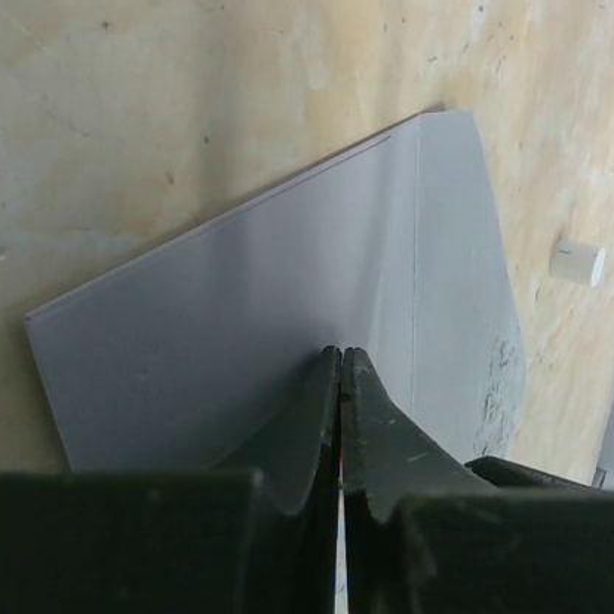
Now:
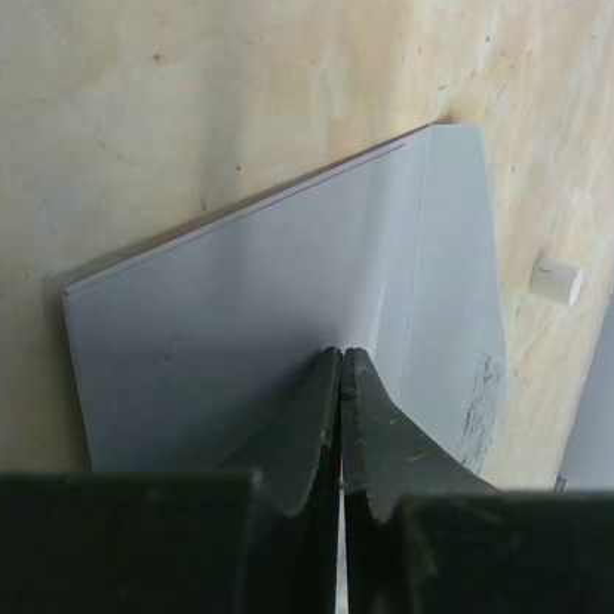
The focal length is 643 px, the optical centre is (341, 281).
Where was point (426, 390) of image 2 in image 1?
[437, 374]
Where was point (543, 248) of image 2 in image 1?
[562, 229]
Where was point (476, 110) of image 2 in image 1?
[473, 83]
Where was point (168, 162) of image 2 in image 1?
[127, 134]
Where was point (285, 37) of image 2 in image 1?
[249, 5]
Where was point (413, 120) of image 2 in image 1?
[401, 94]
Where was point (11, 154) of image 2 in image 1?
out of view
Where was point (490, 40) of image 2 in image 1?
[483, 10]
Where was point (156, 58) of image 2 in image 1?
[104, 26]
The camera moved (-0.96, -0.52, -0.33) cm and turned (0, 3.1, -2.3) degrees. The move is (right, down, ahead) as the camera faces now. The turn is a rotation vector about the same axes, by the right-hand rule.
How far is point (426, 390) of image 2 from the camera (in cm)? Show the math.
In image 1: (437, 374)
Lens distortion: small
Without the rotation = (437, 374) rotated by (0, -3.1, 2.3) degrees = (398, 376)
Parallax in x = 398 - 426 = -28 px
Pixels from centre = 398 - 341 = 57 px
Depth = (focal length · move right - pixels from centre · move ahead) / parallax = (643 · (-0.96) - 57 · (-0.33)) / (-28) = (-617.28 - (-18.81)) / (-28) = -598.47 / (-28) = 21.4 cm
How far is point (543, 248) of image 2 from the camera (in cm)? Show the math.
In image 1: (562, 229)
Lens distortion: small
Without the rotation = (562, 229) rotated by (0, -3.1, 2.3) degrees = (526, 238)
Parallax in x = 526 - 543 = -17 px
Pixels from centre = 526 - 341 = 185 px
Depth = (focal length · move right - pixels from centre · move ahead) / parallax = (643 · (-0.96) - 185 · (-0.33)) / (-17) = (-617.28 - (-61.05)) / (-17) = -556.23 / (-17) = 32.7 cm
